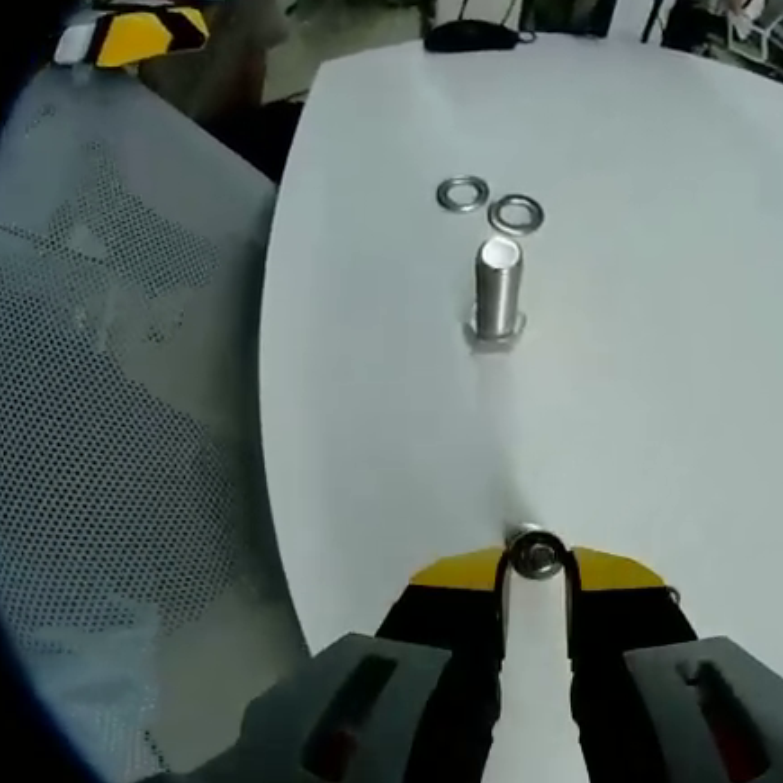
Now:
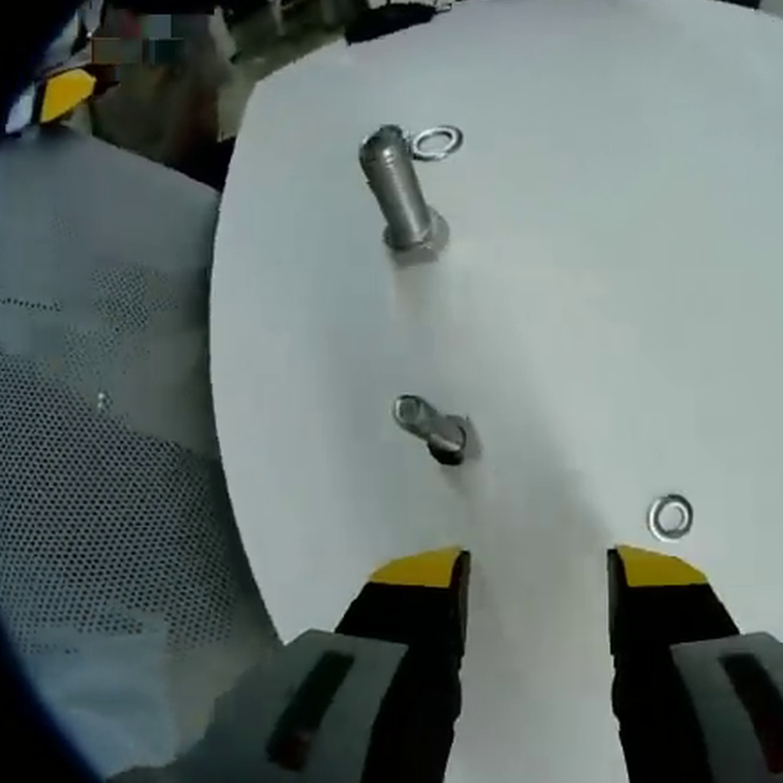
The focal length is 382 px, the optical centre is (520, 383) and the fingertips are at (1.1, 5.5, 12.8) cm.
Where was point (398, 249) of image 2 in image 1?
[479, 337]
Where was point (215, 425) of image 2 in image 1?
[259, 430]
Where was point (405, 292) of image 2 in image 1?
[478, 379]
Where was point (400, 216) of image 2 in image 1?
[493, 315]
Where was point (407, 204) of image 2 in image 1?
[503, 306]
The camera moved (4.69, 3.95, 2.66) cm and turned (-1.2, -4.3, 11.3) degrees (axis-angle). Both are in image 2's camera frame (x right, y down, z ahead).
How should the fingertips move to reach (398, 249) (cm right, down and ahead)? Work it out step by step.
In image 1: (479, 337)
Lens distortion: too large to triangulate
Depth by eye ≈ 17.4 cm
Right of the camera ≈ -6.0 cm
Down from the camera ≈ -6.7 cm
Offset = (right, down, depth) − fingertips = (-6.0, -6.7, 17.4) − (1.1, 5.5, 12.8) = (-7.1, -12.2, 4.6) cm
Is that point where the fingertips would close? no
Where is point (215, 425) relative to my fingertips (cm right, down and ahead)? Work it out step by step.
In image 1: (259, 430)
Lens distortion: too large to triangulate
Depth by eye ≈ 18.2 cm
Right of the camera ≈ -19.2 cm
Down from the camera ≈ 2.6 cm
Offset = (right, down, depth) − fingertips = (-19.2, 2.6, 18.2) − (1.1, 5.5, 12.8) = (-20.3, -2.9, 5.4) cm
Is that point where the fingertips would close? no
